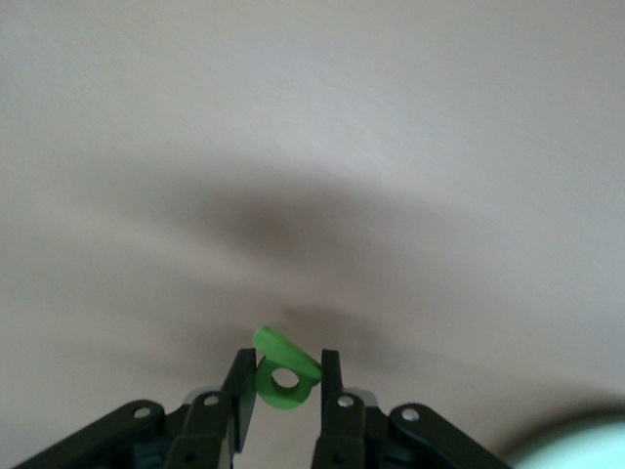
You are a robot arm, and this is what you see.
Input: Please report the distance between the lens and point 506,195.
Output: 193 millimeters, roughly.
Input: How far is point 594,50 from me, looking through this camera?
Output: That's 180 millimeters.
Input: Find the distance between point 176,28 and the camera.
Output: Roughly 180 millimeters.
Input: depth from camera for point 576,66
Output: Depth: 182 millimeters.
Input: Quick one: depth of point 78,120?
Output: About 188 millimeters.
